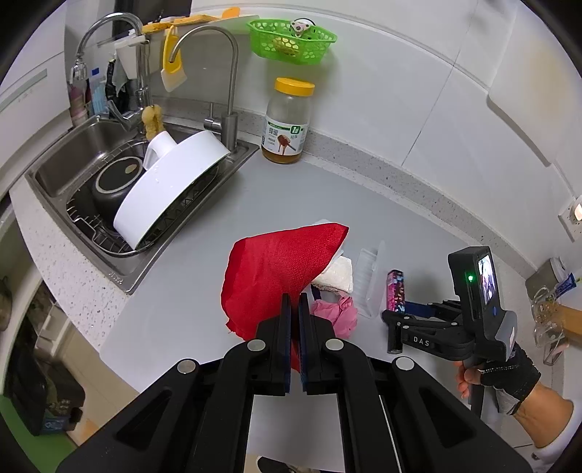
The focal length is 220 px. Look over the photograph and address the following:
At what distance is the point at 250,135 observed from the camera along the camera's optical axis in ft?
1.623

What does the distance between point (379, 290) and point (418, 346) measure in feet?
0.434

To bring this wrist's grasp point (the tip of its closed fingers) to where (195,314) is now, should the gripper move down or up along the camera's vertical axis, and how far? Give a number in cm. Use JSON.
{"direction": "down", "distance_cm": 4.9}

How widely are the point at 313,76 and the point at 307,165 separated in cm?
19.9

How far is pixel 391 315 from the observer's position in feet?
0.885

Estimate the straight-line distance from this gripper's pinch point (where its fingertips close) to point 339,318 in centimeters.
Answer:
12.6

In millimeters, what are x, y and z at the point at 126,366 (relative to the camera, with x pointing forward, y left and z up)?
(181, 199, -143)

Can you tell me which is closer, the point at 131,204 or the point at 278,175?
the point at 131,204

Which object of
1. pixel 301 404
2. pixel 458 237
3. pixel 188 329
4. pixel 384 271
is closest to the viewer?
pixel 301 404

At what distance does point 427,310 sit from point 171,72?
0.558 m

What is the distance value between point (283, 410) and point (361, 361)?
19.7 cm

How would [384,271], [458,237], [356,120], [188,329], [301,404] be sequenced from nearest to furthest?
[301,404], [188,329], [384,271], [356,120], [458,237]

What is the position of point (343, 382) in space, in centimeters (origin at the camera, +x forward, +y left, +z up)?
(6.1, -1.6, -4.4)

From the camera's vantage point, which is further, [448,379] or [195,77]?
[195,77]

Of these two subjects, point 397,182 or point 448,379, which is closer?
point 448,379

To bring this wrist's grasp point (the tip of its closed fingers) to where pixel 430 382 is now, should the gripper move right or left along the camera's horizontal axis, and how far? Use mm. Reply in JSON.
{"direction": "right", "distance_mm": 46}

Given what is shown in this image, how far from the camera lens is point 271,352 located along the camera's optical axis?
0.079 meters

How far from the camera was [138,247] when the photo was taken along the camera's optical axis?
274 mm

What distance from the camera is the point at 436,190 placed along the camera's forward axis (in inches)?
16.85

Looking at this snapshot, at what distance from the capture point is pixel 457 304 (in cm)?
23.4

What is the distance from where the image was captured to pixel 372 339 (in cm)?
27.0

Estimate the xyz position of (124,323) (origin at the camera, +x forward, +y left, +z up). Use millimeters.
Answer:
(210, 214, -98)

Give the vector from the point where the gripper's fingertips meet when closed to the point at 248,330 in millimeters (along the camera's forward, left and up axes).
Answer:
(41, 37, -34)

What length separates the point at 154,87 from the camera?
1.498 ft

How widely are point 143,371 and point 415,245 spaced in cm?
48.7

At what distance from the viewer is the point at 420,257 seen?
0.376 metres

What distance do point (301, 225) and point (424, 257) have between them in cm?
24.8
